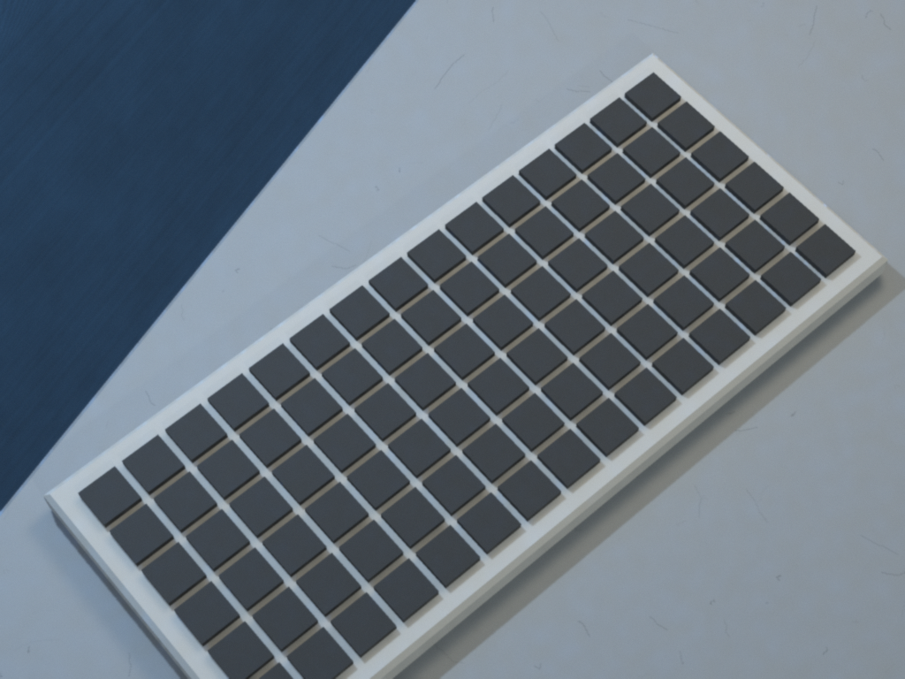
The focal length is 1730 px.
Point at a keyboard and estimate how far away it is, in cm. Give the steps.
Pixel: (465, 393)
Endpoints: (152, 634), (788, 172)
Apparent size = sqrt((788 - 152)**2 + (634 - 172)**2) = 786 px
Physical size ~ 30.0 cm
Distance from the camera = focal length * physical size / apparent size = 1730 * 30.0 / 786 = 66.0 cm
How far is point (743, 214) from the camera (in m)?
0.668
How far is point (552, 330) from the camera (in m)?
0.644
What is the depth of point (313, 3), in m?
1.294
